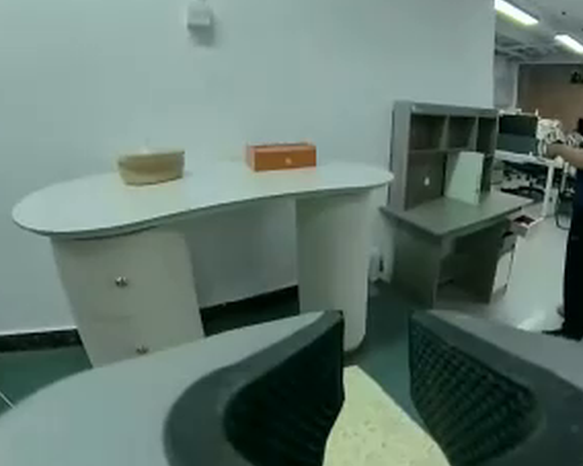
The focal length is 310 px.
The surface at (269,280) lies at roughly 163 cm from the camera.
Straight-line distance, the curved white table at (200,193) to the surface at (191,253): 60 cm.
The photo places the surface at (389,113) at a depth of 153 cm.
The range from the camera to the curved white table at (200,193) is 88 cm.
